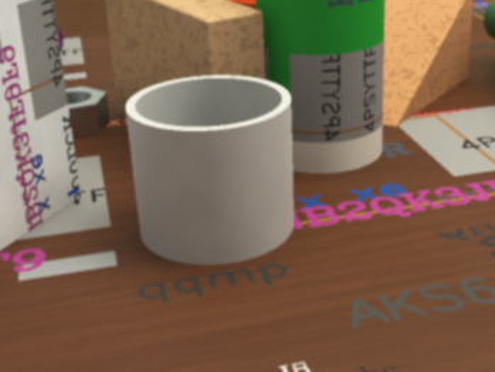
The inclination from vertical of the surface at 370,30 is 0 degrees.
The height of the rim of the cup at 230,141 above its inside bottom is 0.05 metres.
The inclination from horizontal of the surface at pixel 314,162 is 90 degrees.
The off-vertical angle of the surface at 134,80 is 0 degrees.
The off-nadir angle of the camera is 65 degrees.
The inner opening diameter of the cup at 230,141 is 0.06 metres.
